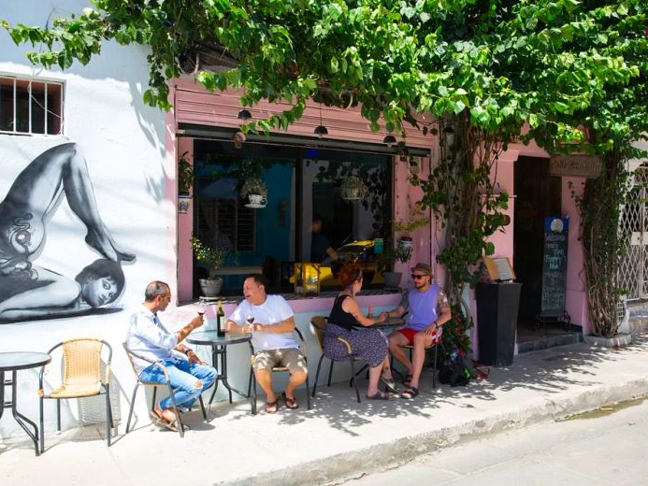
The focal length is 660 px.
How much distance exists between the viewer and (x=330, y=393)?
6816mm

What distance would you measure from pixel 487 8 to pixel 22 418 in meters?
5.54

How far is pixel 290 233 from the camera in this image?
742 centimetres

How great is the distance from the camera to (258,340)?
20.5ft

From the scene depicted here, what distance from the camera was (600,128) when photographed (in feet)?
21.8

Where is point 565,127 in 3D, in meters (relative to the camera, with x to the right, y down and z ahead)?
(2.12, -1.02, 5.77)

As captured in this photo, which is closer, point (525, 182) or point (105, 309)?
point (105, 309)

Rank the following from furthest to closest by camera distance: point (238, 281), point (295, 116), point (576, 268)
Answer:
1. point (576, 268)
2. point (238, 281)
3. point (295, 116)

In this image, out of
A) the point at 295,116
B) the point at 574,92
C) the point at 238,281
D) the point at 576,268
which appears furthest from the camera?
the point at 576,268

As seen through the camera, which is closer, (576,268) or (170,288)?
(170,288)

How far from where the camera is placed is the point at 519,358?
8561 mm

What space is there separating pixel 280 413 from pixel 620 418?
3.30m

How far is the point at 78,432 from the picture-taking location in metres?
5.48

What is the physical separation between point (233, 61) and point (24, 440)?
12.0 ft

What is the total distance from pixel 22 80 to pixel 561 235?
7.53 m

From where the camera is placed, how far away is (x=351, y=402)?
646cm

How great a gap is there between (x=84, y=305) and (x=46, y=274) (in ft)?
1.37

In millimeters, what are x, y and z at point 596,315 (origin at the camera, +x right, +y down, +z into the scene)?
(3959, 1054, 9552)

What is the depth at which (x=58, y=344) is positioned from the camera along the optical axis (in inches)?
211

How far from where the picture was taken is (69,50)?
15.6 feet

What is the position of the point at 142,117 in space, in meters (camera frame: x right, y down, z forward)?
(-1.62, -1.12, 5.86)

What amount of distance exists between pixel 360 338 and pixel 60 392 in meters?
2.78
